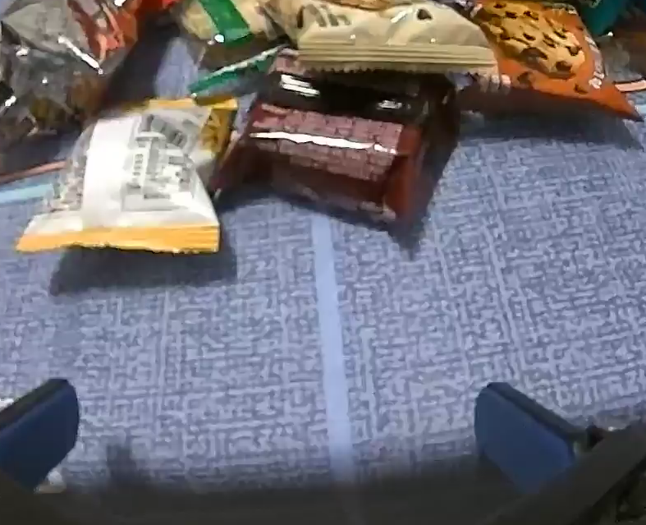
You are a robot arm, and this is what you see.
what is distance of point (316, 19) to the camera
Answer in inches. 7 in.
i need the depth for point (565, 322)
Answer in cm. 17 cm.
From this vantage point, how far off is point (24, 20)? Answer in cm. 20 cm.
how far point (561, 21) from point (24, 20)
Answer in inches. 8 in.
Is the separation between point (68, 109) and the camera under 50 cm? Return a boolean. True
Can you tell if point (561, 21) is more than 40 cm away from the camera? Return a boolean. False
